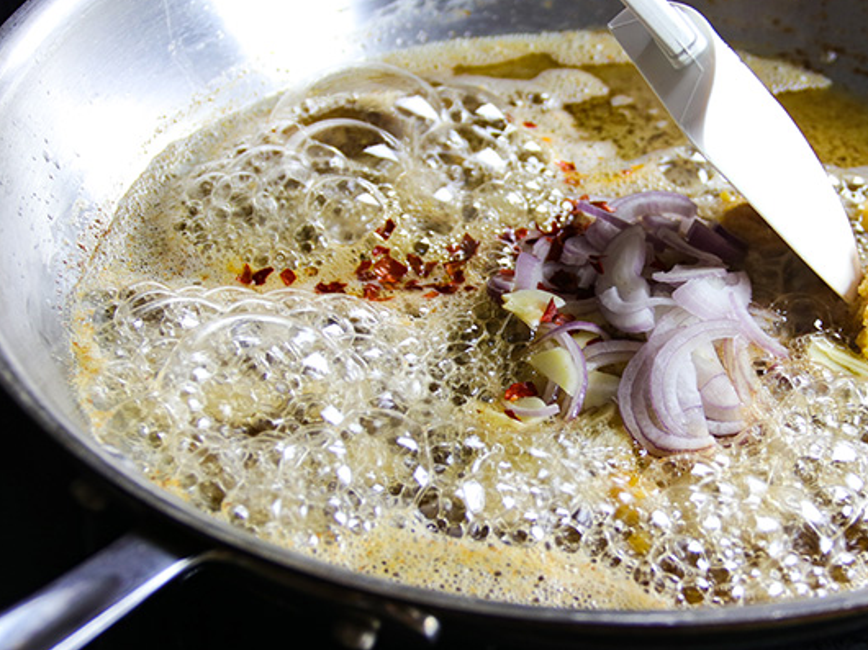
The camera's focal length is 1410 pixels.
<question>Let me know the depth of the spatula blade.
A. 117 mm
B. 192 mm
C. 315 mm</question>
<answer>C</answer>
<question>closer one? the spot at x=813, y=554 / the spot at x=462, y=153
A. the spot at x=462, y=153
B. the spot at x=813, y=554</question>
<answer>B</answer>
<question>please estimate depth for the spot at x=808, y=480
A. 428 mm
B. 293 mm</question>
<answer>B</answer>
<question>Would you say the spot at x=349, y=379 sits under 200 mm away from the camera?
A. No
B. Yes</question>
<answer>A</answer>
